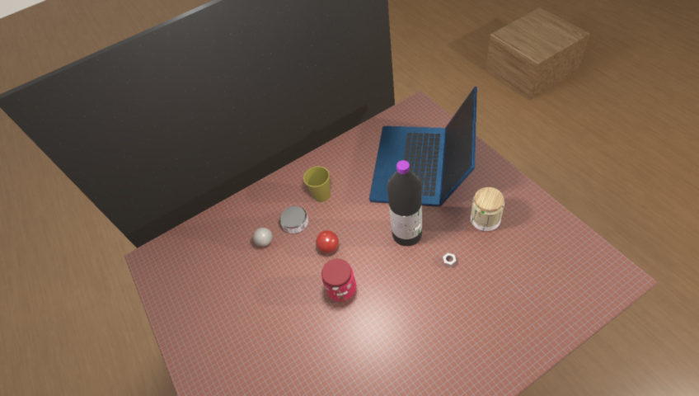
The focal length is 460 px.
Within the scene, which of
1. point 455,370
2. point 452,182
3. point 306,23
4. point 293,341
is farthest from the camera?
point 306,23

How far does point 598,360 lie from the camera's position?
1.906m

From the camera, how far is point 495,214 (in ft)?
4.181

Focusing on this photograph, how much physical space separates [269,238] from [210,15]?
66.1cm

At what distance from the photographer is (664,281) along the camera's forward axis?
2064 mm

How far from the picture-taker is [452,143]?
1.459m

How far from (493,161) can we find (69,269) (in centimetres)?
229.8

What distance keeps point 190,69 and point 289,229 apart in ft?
1.854

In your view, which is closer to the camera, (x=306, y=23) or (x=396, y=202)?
(x=396, y=202)

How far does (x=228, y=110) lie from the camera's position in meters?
1.565

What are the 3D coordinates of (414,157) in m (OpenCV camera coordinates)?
(0.213, -0.134, 1.528)

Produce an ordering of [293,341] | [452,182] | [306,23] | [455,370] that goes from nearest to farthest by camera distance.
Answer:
1. [455,370]
2. [293,341]
3. [452,182]
4. [306,23]

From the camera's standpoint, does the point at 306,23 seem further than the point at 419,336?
Yes

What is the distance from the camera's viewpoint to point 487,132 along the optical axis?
2.726 m

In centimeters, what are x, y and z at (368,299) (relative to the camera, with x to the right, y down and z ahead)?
(5.0, 27.7, 126.4)

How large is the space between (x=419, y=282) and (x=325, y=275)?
26.5cm

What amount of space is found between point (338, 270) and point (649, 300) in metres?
1.580

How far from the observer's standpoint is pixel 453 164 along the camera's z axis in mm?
1389

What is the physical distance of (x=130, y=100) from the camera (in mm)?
1353

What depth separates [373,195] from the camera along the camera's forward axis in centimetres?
145.6

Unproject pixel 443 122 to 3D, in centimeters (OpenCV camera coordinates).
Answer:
(32.7, -26.4, 162.3)

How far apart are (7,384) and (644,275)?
8.700 ft
